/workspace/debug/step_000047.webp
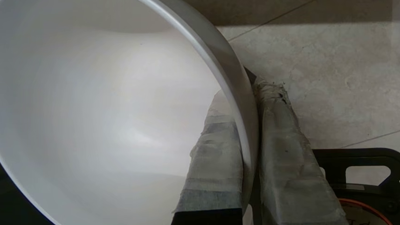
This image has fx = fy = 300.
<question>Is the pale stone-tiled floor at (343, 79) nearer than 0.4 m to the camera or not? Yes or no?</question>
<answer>no</answer>
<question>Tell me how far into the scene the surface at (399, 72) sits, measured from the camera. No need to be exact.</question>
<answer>It's roughly 0.59 m from the lens.</answer>
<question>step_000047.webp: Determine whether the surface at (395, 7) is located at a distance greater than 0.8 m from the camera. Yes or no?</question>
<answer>no</answer>
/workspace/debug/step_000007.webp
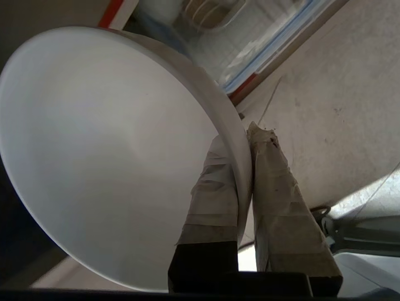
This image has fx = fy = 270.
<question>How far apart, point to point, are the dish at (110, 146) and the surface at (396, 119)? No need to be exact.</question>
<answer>About 0.63 m, straight-line.</answer>
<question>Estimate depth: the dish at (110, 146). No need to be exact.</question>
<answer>0.15 m, roughly.</answer>
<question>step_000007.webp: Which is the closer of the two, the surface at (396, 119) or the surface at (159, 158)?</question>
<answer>The nearer one is the surface at (159, 158).</answer>
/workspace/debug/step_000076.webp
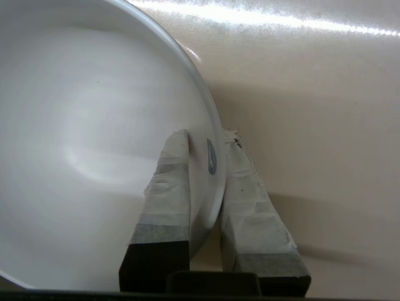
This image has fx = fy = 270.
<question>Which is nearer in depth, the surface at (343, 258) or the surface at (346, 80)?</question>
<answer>The surface at (346, 80) is closer.</answer>
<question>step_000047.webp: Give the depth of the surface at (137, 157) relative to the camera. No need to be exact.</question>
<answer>It's about 0.15 m away.</answer>
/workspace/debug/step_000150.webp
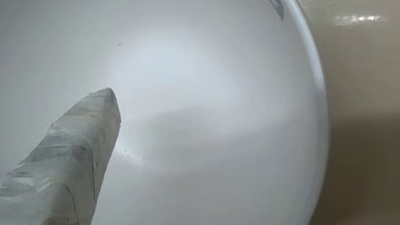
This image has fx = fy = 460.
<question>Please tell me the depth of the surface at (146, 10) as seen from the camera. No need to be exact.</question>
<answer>0.16 m, roughly.</answer>
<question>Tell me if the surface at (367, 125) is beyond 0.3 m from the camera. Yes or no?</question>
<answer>no</answer>
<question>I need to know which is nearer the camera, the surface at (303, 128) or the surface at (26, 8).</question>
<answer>I'd say the surface at (303, 128).</answer>
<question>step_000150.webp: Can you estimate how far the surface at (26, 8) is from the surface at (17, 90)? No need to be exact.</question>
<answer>roughly 0.03 m</answer>
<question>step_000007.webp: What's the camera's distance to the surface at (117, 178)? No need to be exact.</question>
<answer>The depth is 0.16 m.</answer>
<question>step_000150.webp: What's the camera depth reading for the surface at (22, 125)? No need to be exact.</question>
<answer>I'd say 0.15 m.</answer>
